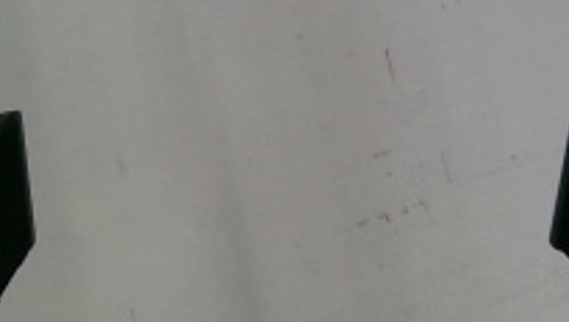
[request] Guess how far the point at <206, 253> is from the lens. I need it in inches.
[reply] 10.1 in
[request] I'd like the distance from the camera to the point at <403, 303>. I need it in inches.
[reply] 10.8 in
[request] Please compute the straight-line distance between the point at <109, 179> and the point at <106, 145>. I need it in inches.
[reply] 0.5 in
